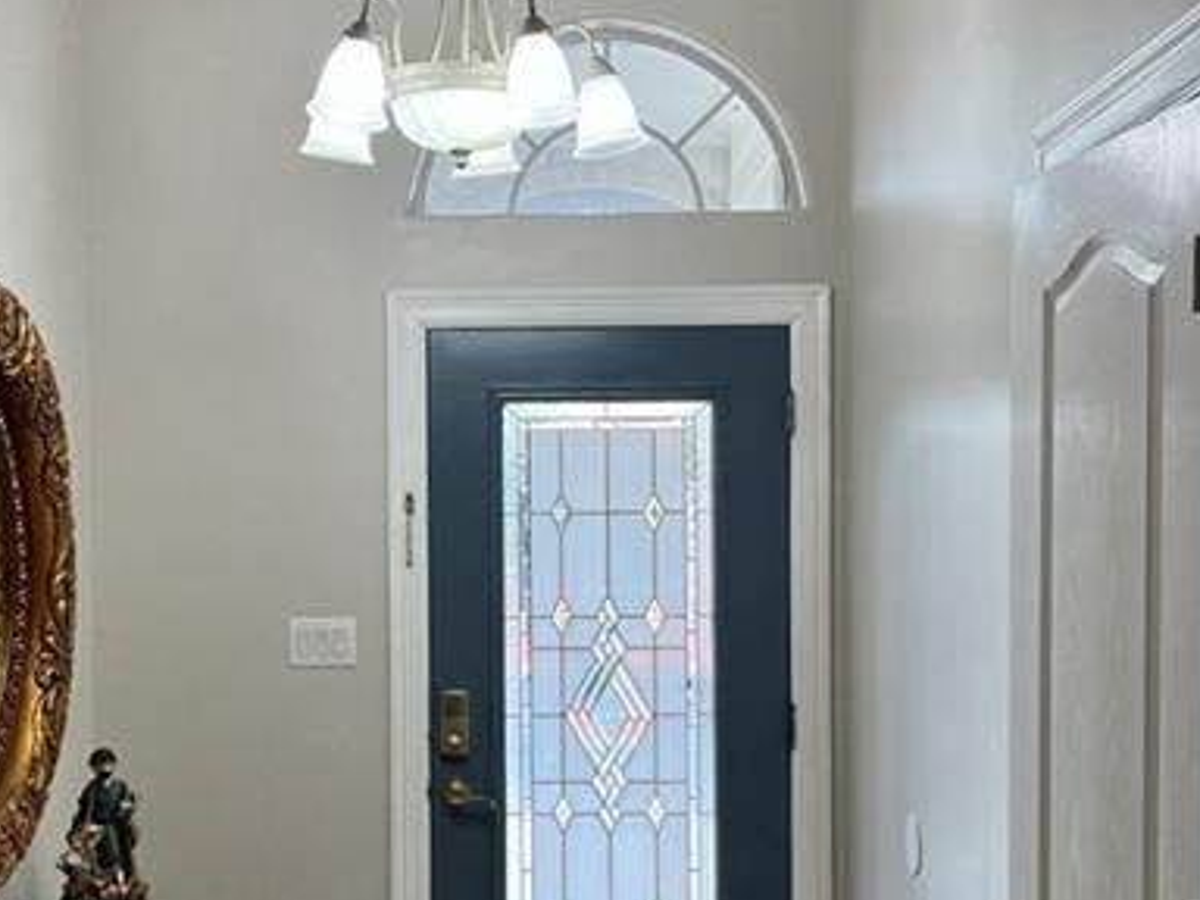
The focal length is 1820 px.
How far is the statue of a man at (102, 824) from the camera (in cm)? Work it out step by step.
Edges: (104, 746), (104, 874)
Physical span ≈ 25.8 cm
Span in the image = 874 - 746 = 128 px
Distance from the camera = focal length * physical span / span in the image = 1820 * 25.8 / 128 = 366.8 cm
